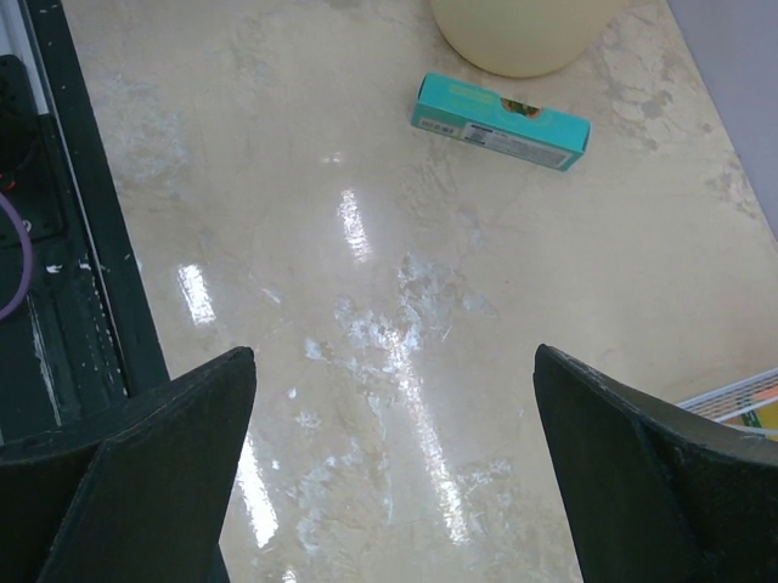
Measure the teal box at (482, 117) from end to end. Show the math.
True span ≈ 18.5 cm
Edge pixels: (418, 98), (584, 148)
Span in pixels = √((584 - 418)² + (148 - 98)²) = 173 px
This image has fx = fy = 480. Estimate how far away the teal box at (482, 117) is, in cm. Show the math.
Distance = focal length × true span / span in pixels = 480 × 18.5 / 173 = 51.3 cm
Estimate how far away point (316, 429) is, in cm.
47.7
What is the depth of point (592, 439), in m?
0.103
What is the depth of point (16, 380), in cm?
44.7
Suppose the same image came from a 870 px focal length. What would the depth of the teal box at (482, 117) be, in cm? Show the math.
Distance = focal length × true span / span in pixels = 870 × 18.5 / 173 = 93.0 cm
